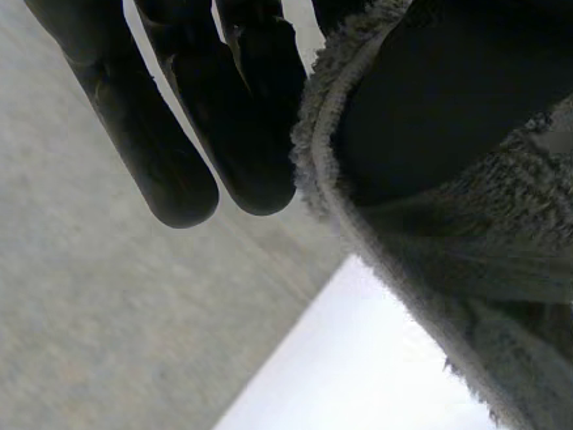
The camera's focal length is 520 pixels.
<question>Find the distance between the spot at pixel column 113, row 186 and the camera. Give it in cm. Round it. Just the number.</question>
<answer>71</answer>
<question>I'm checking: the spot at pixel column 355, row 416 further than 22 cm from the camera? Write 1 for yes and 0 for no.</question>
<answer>1</answer>
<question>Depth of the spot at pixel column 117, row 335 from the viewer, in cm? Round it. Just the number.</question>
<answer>69</answer>
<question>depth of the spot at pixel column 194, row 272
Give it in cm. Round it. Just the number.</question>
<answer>73</answer>
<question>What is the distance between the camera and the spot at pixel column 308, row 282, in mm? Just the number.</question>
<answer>780</answer>
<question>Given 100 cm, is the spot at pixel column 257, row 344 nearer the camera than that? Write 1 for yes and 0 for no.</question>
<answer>1</answer>
